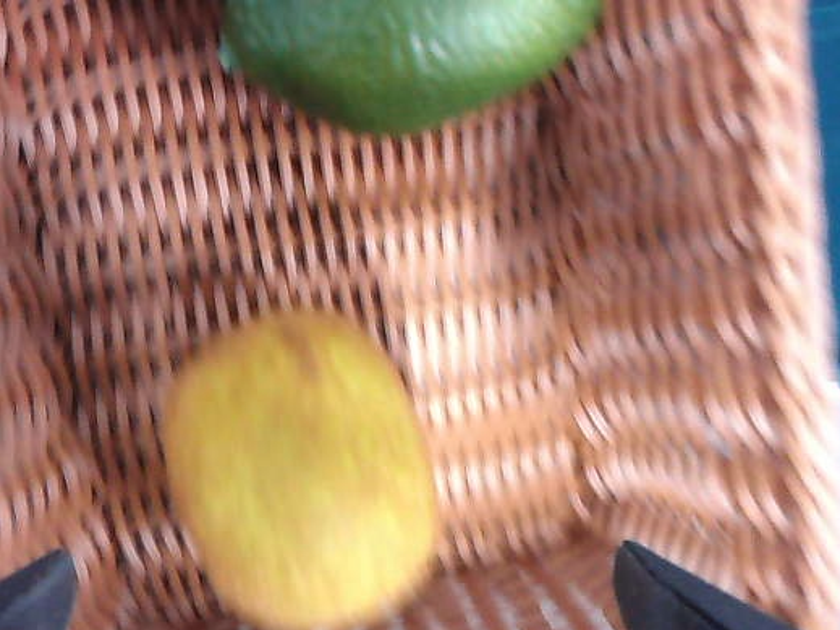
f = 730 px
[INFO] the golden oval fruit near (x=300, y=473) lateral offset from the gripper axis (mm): left: 10
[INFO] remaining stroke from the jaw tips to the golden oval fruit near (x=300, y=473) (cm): 2.7
